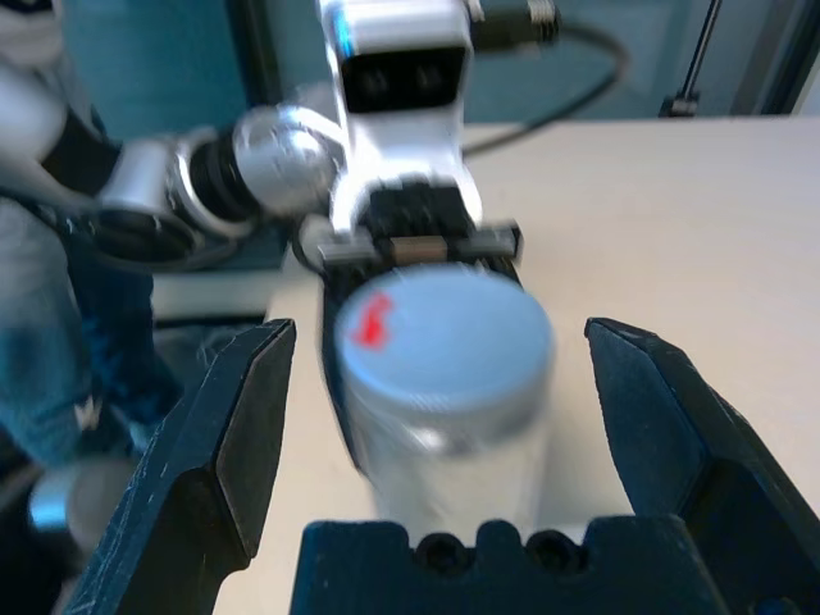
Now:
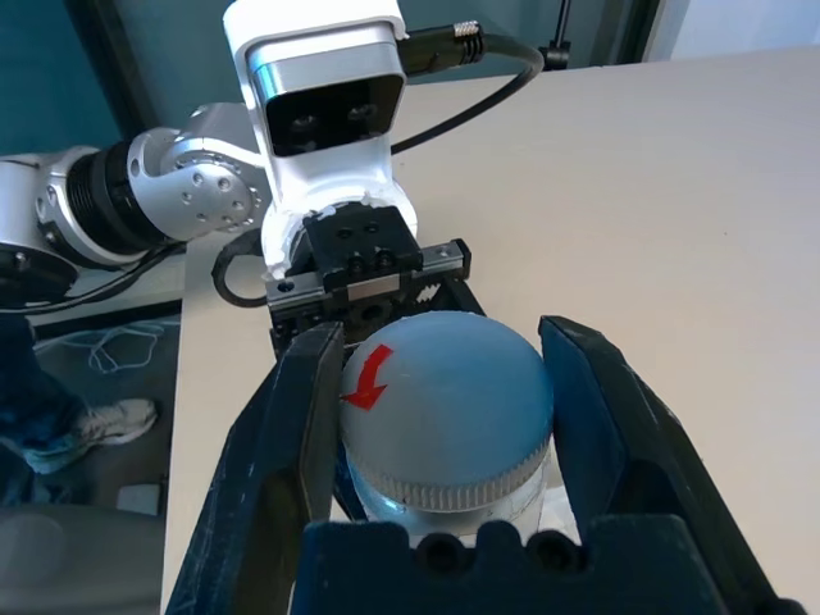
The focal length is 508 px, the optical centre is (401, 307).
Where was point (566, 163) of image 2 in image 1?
[676, 205]
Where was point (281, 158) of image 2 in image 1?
[355, 120]
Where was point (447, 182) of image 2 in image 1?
[545, 212]
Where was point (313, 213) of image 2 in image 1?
[380, 180]
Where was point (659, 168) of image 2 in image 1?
[784, 219]
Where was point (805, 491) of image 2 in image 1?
out of view
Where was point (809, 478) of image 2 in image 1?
out of view
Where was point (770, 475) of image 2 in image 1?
out of view
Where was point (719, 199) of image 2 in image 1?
out of view
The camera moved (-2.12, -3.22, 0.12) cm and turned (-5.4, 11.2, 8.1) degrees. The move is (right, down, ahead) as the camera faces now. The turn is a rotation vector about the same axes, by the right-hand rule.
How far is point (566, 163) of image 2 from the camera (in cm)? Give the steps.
In image 1: (676, 205)
Lens distortion: small
With the camera's turn undone = (676, 205) rotated by (5.4, -11.2, -8.1) degrees = (545, 135)
Disparity in y = 135 - 163 = -28 px
Pixels from centre = 135 - 307 = -172 px
Depth = (focal length * move down - pixels from centre * move ahead) / disparity = (508 * (-3.22) - (-172) * 0.12) / (-28) = (-1635.76 - (-20.64)) / (-28) = -1615.12 / (-28) = 57.7 cm
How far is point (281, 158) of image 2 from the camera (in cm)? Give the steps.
In image 1: (355, 120)
Lens distortion: small
With the camera's turn undone = (355, 120) rotated by (5.4, -11.2, -8.1) degrees = (216, 70)
Disparity in y = 70 - 158 = -88 px
Pixels from centre = 70 - 307 = -237 px
Depth = (focal length * move down - pixels from centre * move ahead) / disparity = (508 * (-3.22) - (-237) * 0.12) / (-88) = (-1635.76 - (-28.44)) / (-88) = -1607.32 / (-88) = 18.3 cm
